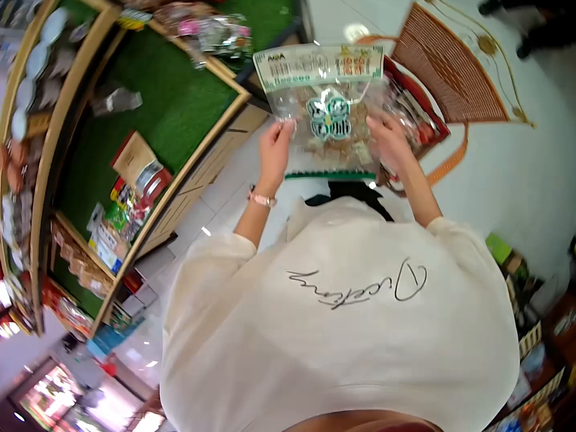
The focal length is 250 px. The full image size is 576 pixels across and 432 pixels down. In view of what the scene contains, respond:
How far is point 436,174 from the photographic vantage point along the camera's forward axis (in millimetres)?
718

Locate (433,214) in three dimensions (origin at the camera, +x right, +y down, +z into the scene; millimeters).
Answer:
(269, -2, 400)

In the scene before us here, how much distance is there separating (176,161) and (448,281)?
2.929 ft

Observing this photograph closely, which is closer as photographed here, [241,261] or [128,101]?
[241,261]

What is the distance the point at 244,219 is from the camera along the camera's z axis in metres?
0.443

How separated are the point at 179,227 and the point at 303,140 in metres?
1.465

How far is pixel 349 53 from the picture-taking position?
329mm

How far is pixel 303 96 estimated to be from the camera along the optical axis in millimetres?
407

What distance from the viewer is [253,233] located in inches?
17.80

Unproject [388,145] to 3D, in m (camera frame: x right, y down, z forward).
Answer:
(0.187, -0.128, 0.416)

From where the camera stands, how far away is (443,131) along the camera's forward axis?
0.747 meters

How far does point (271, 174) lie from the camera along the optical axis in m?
0.440

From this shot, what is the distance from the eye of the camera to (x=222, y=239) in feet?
1.423

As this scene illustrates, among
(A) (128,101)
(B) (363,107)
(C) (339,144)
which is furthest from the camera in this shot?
(A) (128,101)

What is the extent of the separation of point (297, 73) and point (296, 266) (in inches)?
12.30

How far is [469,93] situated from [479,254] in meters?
0.570

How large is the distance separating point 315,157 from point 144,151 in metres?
0.687

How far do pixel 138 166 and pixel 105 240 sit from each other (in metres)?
0.439

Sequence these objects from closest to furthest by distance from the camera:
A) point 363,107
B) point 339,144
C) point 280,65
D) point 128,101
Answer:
point 280,65
point 363,107
point 339,144
point 128,101

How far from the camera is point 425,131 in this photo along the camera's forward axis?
81.5 cm

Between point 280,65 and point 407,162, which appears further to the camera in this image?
point 407,162

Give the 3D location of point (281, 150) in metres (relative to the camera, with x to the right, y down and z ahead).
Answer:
(-0.011, -0.115, 0.428)
